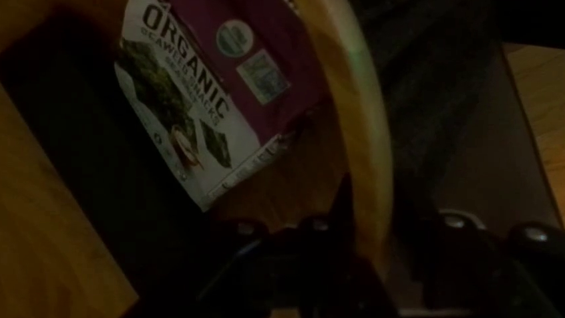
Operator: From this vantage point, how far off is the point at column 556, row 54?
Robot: approximately 121.1 centimetres
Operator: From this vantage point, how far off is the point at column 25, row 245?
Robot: approximately 24.7 centimetres
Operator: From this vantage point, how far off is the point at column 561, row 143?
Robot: approximately 125.3 centimetres
